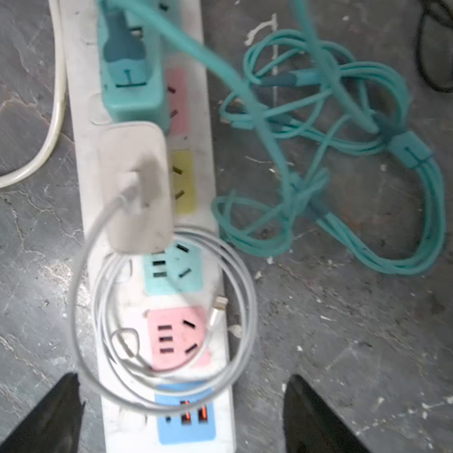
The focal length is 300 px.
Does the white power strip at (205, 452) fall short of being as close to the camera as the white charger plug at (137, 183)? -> Yes
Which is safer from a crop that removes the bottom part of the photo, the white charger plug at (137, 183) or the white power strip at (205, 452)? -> The white charger plug
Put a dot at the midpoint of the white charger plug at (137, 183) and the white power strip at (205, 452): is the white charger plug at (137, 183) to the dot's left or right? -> Left
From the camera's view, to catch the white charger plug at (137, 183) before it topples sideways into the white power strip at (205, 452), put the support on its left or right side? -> Right
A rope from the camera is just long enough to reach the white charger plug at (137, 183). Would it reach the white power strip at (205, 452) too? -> No
